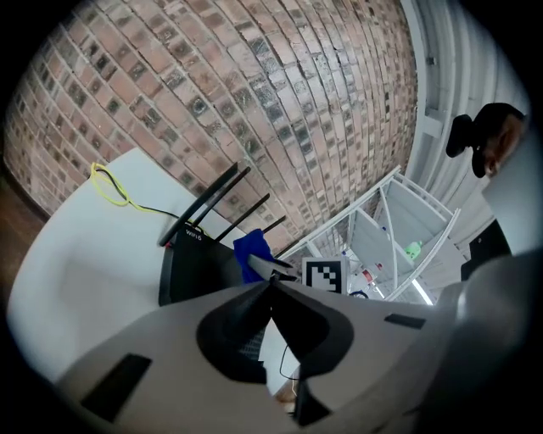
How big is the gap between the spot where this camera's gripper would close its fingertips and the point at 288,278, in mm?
100

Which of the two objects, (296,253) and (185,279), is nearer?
(185,279)

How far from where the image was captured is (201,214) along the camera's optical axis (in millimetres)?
273

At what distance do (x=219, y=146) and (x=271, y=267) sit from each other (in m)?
0.383

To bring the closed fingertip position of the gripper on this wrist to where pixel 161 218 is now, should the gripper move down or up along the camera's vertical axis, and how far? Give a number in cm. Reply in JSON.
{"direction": "up", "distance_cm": 4.9}

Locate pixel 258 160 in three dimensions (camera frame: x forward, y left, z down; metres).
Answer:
(0.441, 0.050, -0.203)

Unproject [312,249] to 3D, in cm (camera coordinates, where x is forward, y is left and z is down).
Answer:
(83.1, -27.5, 22.5)

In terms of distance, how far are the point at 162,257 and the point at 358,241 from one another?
143.8cm

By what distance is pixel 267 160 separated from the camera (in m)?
0.455

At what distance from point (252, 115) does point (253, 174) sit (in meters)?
0.203

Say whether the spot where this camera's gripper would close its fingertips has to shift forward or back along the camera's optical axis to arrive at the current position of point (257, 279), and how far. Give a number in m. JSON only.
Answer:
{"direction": "forward", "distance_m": 0.126}

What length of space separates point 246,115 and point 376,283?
6.144 ft

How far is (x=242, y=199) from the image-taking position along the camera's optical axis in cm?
52.5

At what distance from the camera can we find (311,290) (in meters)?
0.080

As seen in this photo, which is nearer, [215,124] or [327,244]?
[215,124]

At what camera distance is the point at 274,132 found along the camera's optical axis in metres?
0.395

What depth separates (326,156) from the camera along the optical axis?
53.4 cm

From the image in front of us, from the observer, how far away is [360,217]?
864 millimetres

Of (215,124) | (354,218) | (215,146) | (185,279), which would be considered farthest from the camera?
(354,218)

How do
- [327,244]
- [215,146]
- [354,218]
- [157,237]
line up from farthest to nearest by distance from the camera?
1. [327,244]
2. [354,218]
3. [215,146]
4. [157,237]

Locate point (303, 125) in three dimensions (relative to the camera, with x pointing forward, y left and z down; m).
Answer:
(0.410, -0.115, -0.336)

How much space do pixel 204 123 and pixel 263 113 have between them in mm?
184

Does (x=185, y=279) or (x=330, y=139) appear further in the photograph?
(x=330, y=139)

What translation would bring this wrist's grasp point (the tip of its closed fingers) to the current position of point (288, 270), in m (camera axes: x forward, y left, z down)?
(0.098, -0.019, 0.039)

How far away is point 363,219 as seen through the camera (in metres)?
0.835

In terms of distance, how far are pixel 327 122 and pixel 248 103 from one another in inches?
12.57

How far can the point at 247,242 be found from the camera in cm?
27.2
